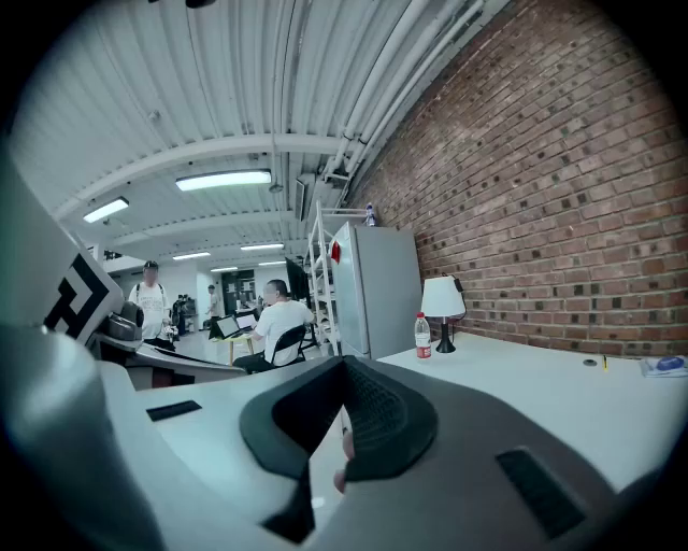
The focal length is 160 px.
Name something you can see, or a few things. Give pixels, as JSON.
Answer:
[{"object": "desktop", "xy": [539, 386]}]

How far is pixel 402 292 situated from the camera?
3.500 feet

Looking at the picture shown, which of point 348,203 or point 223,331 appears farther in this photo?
point 348,203

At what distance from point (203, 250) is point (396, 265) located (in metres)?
5.741

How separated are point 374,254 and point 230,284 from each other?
4456 mm

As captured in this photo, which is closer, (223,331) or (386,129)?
(386,129)

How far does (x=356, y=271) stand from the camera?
973 millimetres

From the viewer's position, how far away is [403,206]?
4.280 feet

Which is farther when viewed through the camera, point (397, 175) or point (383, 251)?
point (397, 175)

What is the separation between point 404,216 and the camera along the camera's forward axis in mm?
1316

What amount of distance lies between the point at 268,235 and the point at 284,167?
2741mm

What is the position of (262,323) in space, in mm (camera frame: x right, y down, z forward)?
(-712, 420, 1326)

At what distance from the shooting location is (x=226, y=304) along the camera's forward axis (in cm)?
393.9

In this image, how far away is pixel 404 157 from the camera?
3.873 feet

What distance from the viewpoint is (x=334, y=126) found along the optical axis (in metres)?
1.462

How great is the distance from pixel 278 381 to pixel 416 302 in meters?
1.175

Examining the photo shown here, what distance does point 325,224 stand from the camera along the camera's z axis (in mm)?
1839

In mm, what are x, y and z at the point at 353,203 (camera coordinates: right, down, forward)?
(152, -1093, 2334)
